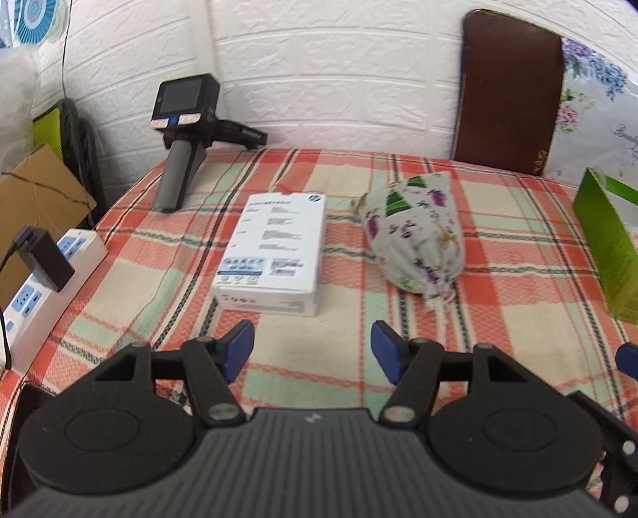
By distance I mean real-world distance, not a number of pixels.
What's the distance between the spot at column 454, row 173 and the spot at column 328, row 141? Close to 19.8 centimeters.
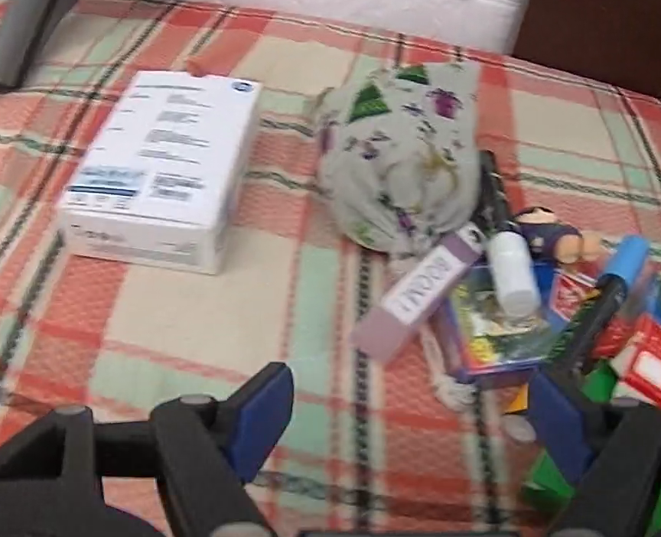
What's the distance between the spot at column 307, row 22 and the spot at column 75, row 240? Close to 29.4 centimeters.
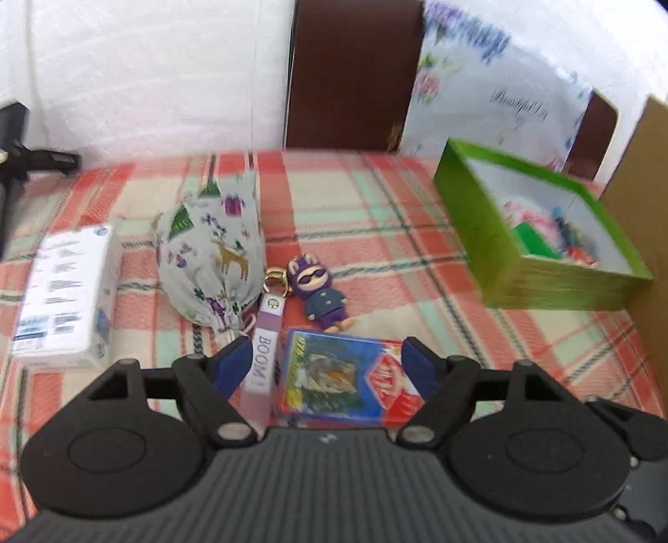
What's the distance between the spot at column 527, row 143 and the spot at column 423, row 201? Close to 35.3 centimeters.
